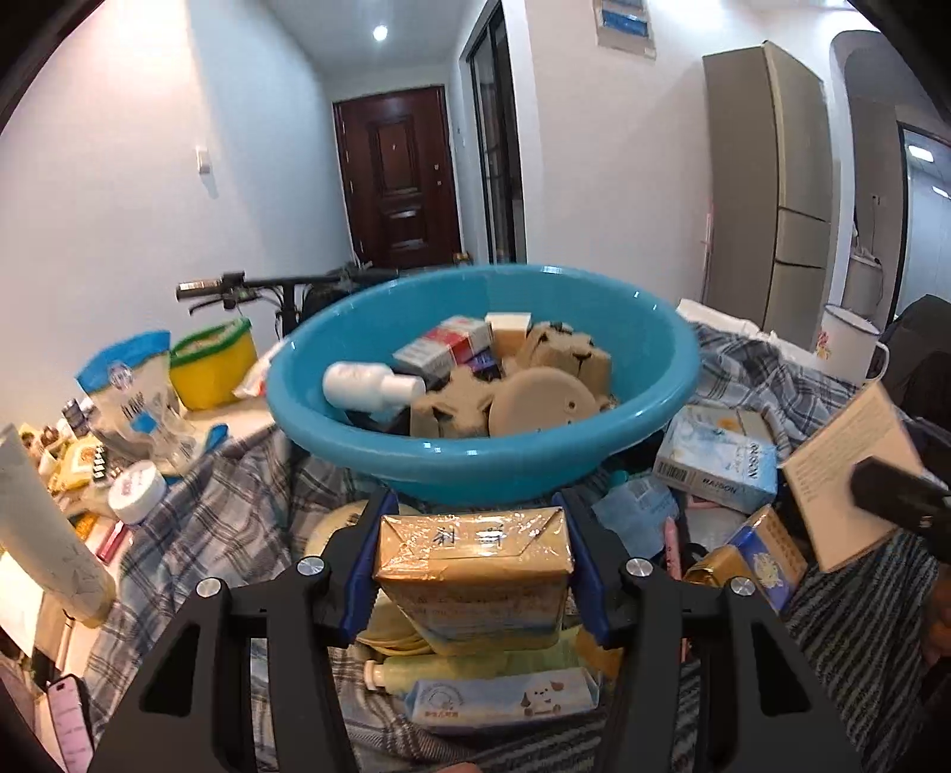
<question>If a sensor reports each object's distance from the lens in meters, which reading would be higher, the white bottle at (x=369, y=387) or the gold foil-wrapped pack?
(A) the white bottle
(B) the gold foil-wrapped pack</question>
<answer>(A)</answer>
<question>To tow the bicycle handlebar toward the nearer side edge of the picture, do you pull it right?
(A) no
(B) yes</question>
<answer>(A)</answer>
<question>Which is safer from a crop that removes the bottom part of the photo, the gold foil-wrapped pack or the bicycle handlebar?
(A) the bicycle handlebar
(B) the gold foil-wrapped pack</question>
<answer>(A)</answer>
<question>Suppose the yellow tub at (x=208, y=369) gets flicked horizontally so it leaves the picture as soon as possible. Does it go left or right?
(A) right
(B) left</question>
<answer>(B)</answer>
